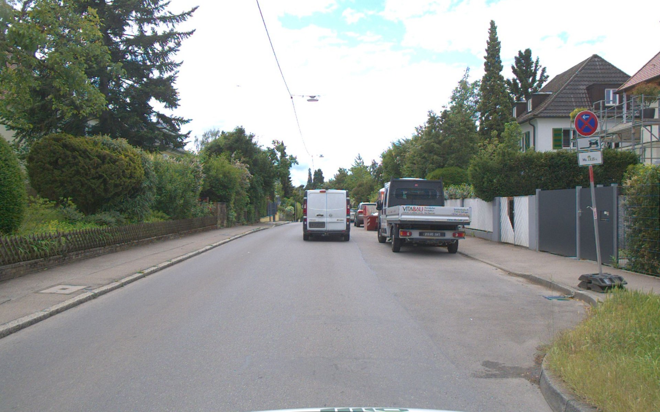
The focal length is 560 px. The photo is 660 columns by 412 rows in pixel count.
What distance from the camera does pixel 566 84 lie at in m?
37.9

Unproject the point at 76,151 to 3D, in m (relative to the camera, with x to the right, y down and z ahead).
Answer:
(-7.83, -1.48, 16.80)

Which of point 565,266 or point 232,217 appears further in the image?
point 232,217

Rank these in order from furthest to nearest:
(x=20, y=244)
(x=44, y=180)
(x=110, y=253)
(x=44, y=180) > (x=110, y=253) > (x=20, y=244)

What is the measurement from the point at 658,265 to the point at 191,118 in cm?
2475

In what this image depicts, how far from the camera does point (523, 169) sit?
19.9m

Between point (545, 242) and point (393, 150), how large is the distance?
89.1 ft

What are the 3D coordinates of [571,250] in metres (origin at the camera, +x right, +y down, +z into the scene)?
(5.90, 1.14, 13.88)

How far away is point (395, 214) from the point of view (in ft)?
57.2

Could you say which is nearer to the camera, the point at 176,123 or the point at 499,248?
the point at 499,248

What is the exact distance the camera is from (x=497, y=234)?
19796 mm

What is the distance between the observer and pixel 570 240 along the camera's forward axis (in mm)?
14054

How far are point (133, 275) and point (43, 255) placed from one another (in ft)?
6.87

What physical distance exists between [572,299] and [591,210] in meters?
4.90

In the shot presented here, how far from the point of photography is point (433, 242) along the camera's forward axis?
1750 cm

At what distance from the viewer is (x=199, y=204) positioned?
88.1ft

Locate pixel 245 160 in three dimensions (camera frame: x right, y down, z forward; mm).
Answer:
(-7064, -3187, 43896)

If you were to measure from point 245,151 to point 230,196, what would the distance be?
12665 mm

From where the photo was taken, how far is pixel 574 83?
124 feet

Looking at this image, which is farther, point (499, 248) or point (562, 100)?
point (562, 100)

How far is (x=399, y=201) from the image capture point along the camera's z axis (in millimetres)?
19276

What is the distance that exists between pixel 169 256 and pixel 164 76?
18.9 metres

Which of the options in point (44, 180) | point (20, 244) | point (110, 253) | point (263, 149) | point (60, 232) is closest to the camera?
point (20, 244)
